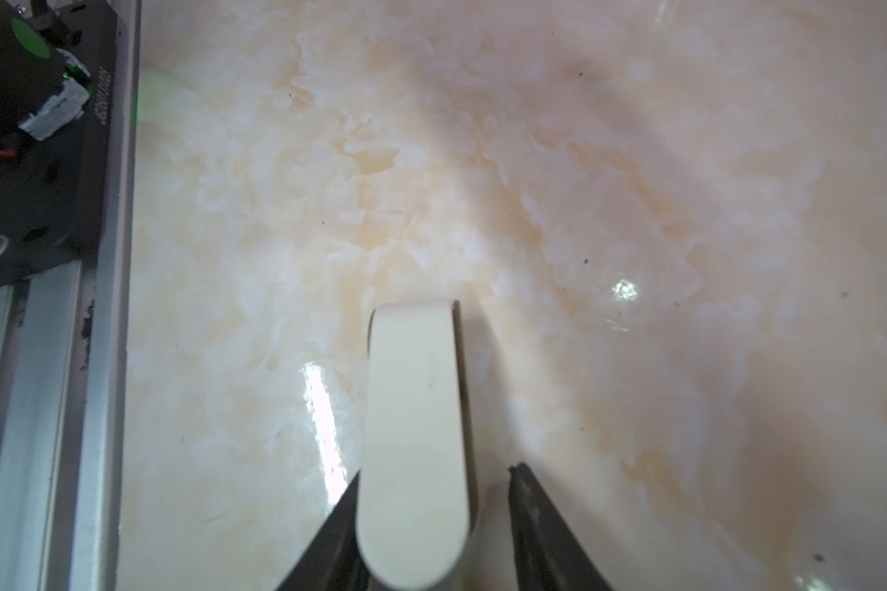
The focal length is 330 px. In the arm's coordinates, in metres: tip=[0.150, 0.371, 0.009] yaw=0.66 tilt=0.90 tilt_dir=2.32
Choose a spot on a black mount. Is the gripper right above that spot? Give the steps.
Black mount: at (102, 97)
Where the gripper would land: (437, 485)
Error right in the picture ≈ -0.188 m
Error up in the picture ≈ 0.177 m
Picture right, in the arm's axes = (cos(yaw), sin(yaw)) = (cos(0.66), sin(0.66)) = (0.790, 0.613)
Picture up, in the arm's axes = (-sin(yaw), cos(yaw)) = (-0.613, 0.790)
Move = error right · picture right + error up · picture up = -0.188 · (0.790, 0.613) + 0.177 · (-0.613, 0.790) = (-0.257, 0.025) m
Goal = tip + move = (0.150, 0.371) + (-0.257, 0.025) = (-0.107, 0.396) m
Distance to move = √((-0.257)² + 0.025²) = 0.258 m
Lined up (within 0.02 m)? 0.258 ≥ 0.02, so no
